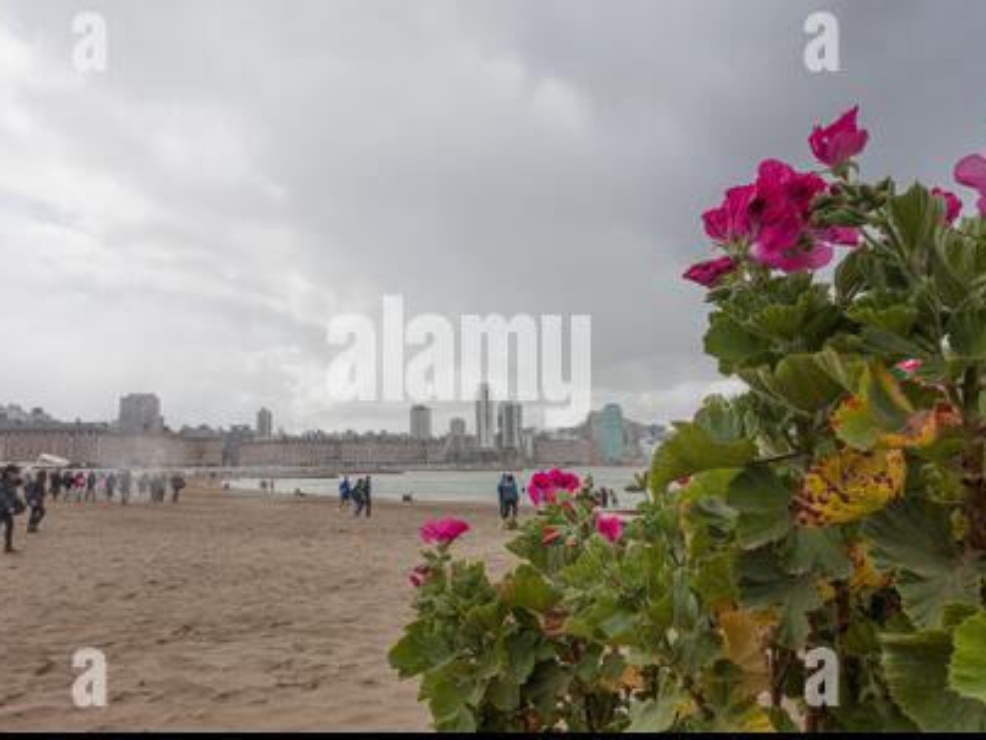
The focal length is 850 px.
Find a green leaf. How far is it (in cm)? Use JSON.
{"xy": [923, 560], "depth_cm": 51.2}
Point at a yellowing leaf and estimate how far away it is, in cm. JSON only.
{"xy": [850, 487], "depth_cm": 53.1}
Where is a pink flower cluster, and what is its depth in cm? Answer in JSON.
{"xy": [782, 213], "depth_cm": 61.6}
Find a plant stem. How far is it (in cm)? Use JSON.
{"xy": [975, 465], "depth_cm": 51.4}
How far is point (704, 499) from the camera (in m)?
0.679
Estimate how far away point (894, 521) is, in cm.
52.9
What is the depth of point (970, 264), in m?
0.516
